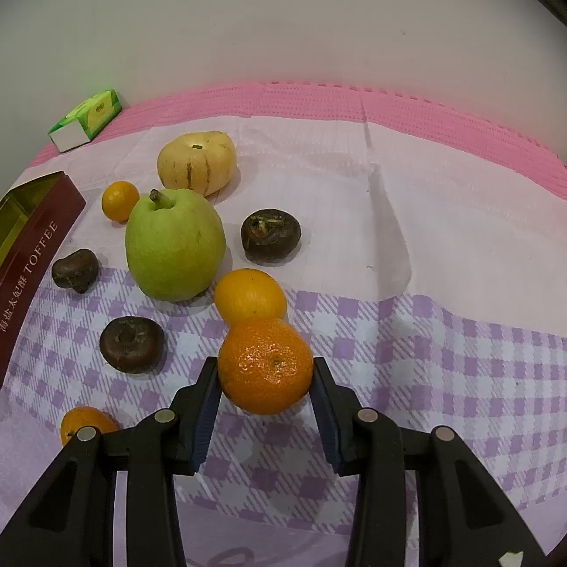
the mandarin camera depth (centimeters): 10
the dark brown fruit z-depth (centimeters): 16
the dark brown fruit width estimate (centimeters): 4
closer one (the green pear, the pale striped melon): green pear
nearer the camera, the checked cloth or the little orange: checked cloth
